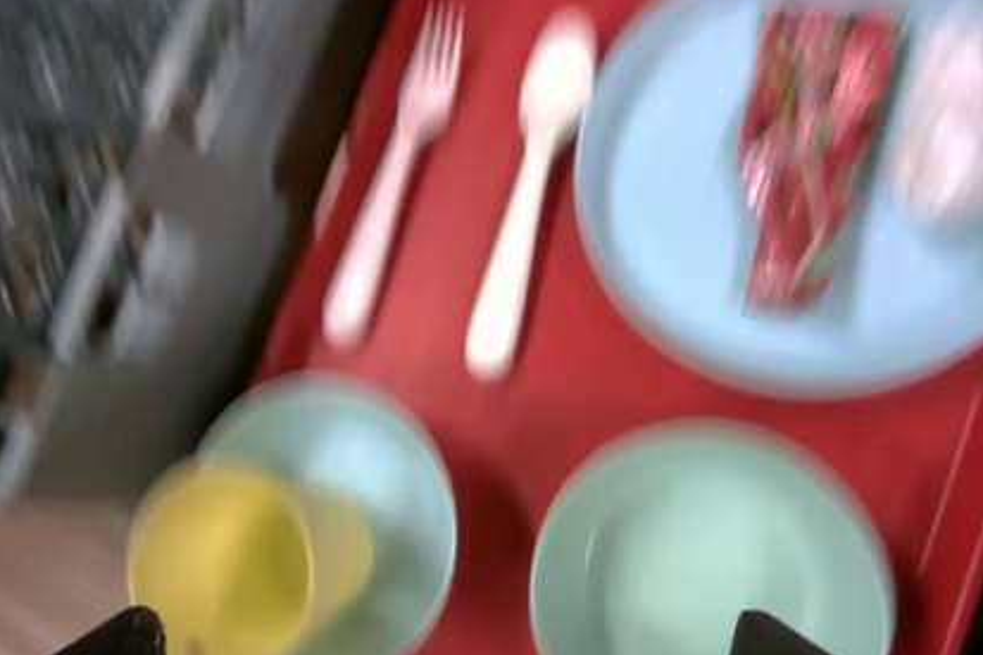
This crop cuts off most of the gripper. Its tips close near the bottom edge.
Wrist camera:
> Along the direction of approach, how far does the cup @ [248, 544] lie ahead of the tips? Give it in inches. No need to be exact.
Roughly 6 in ahead of the tips.
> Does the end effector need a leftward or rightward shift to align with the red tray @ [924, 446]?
I'd say right.
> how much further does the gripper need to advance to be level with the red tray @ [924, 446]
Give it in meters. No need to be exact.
The red tray @ [924, 446] is 0.19 m ahead.
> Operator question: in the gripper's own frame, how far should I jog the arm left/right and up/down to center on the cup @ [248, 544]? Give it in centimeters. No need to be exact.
The gripper should go 7 cm left and 11 cm down.
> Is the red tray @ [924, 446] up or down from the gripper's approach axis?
The gripper should go down.
